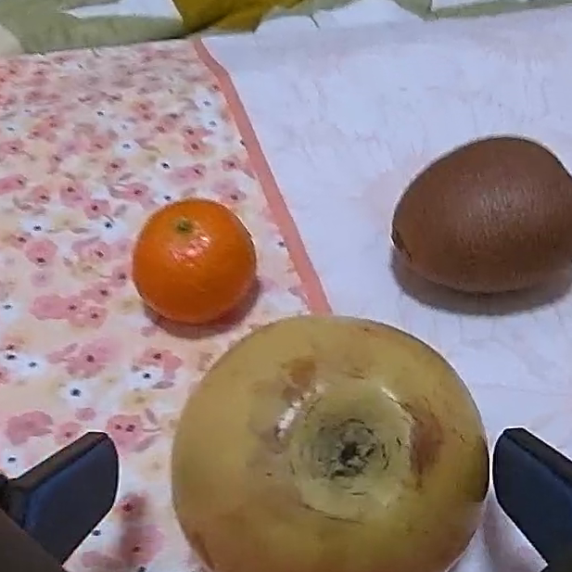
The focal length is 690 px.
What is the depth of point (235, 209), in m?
0.24
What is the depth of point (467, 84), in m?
0.29
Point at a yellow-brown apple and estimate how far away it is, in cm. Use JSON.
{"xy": [328, 456], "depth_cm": 12.9}
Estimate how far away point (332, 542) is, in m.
0.12
